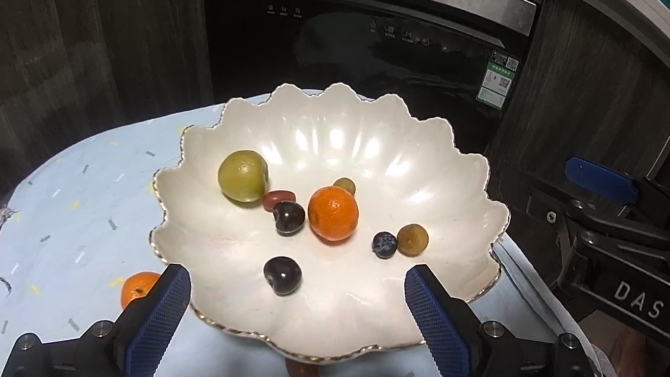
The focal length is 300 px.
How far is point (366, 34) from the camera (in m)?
0.415
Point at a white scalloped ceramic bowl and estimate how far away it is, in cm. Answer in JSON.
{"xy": [408, 172], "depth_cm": 29.7}
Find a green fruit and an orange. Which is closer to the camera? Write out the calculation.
Green fruit: at (242, 176), depth ≈ 25.8 cm
Orange: at (332, 212), depth ≈ 23.3 cm
Compare the depths: 23.3 < 25.8
Answer: orange
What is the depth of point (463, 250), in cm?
21.2
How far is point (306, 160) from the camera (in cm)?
32.4
